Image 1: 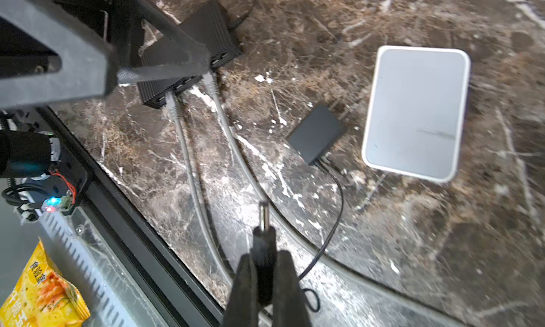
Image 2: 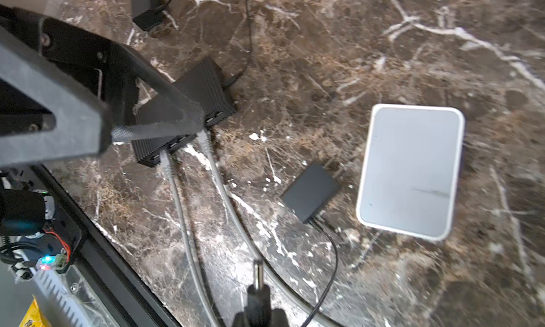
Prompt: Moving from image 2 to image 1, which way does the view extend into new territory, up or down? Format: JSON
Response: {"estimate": "down"}

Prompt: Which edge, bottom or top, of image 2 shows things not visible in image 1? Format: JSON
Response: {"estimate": "top"}

